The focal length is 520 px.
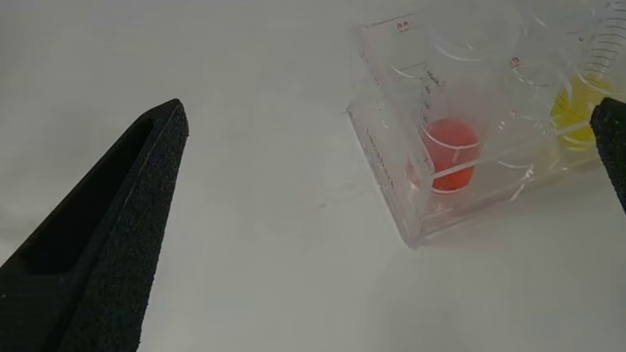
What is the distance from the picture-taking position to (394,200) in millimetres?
269

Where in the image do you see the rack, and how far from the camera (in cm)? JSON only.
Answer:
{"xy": [405, 200], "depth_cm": 26.3}

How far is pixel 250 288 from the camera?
0.259 meters

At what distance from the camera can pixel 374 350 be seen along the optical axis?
24.2 centimetres

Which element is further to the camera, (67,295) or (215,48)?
(215,48)

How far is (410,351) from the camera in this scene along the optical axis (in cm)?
24.0

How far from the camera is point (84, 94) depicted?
0.319 m

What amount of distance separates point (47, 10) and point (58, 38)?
0.097ft

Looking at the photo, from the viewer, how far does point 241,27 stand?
1.099 ft

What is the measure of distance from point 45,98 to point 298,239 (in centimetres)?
18.1

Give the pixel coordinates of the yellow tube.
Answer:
(576, 110)

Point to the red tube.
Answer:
[449, 152]

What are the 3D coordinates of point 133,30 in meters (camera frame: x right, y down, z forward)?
(-0.118, -0.096, 0.340)

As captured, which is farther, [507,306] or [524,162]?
[524,162]

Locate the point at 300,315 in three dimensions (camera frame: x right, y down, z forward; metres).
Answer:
(-0.005, 0.065, 0.251)

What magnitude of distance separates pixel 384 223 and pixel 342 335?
59mm

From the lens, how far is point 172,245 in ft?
0.892

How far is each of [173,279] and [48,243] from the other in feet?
0.617

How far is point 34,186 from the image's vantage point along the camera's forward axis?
29.3cm

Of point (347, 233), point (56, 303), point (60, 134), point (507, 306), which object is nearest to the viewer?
point (56, 303)
